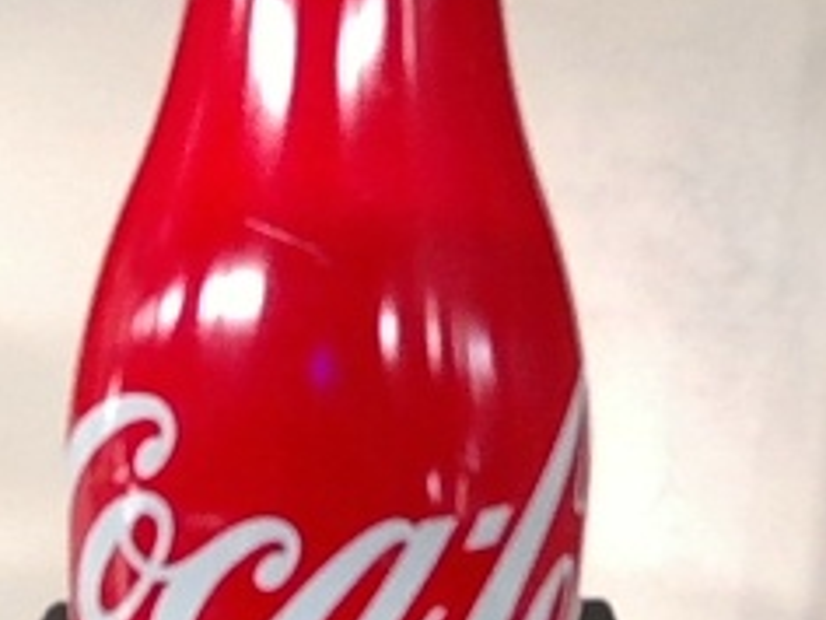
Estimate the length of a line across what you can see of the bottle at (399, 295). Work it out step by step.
Actual size ~ 4.1 cm
Edge pixels: (96, 295), (568, 295)
Size in pixels = 568 - 96 = 472 px
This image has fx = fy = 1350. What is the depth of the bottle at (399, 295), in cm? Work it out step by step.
Distance = focal length * actual size / size in pixels = 1350 * 4.1 / 472 = 11.7 cm
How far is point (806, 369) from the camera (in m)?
0.269
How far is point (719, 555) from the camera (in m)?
0.271
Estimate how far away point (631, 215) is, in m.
0.277
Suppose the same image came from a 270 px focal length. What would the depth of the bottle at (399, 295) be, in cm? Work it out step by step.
Distance = focal length * actual size / size in pixels = 270 * 4.1 / 472 = 2.3 cm
